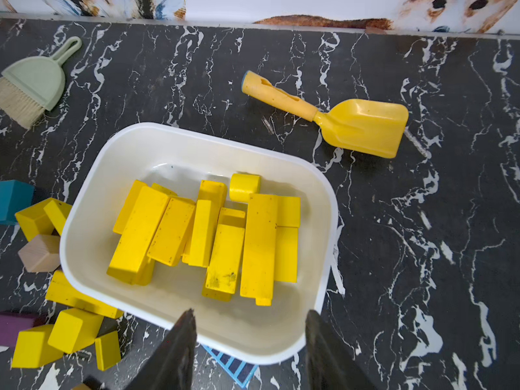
Query: Trimming one side off the image so that the yellow bar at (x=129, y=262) is cut out, which side goes, the left or right?
Result: left
Query: With the camera looking straight north, which compass direction, east or west, leads from the yellow block at (x=33, y=354) toward the yellow bar?
Result: east
Query: Suppose the image is a map with north at the top. Is the yellow block at (x=33, y=354) north of the yellow bar?
Result: no
Query: Which way does the yellow block at (x=33, y=354) travel if it's shoved inward, toward the photo's middle, right or left?
Result: right
